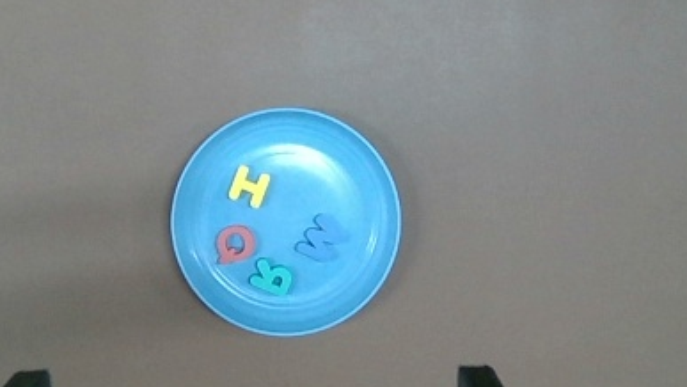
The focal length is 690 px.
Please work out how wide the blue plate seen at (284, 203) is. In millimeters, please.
It's about 197 mm across.
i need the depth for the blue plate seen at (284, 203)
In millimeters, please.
Roughly 609 mm from the viewpoint.
